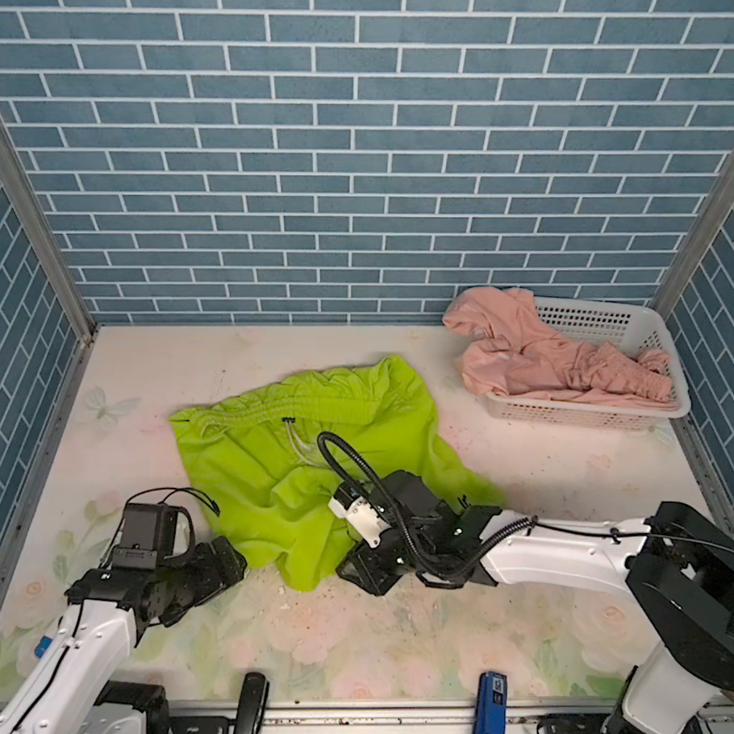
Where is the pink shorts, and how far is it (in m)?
(503, 348), 1.102 m
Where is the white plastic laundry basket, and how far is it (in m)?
(638, 327), 1.149 m
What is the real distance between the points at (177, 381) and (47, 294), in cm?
30.4
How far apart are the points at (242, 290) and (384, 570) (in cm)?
67.9
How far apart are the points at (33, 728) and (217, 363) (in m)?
0.785
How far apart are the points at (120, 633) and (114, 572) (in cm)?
8.0
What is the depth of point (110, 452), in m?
1.051
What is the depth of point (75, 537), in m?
0.950
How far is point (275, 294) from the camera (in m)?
1.237
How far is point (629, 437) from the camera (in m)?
1.073
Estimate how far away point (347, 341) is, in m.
1.243
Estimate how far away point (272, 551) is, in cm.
84.9
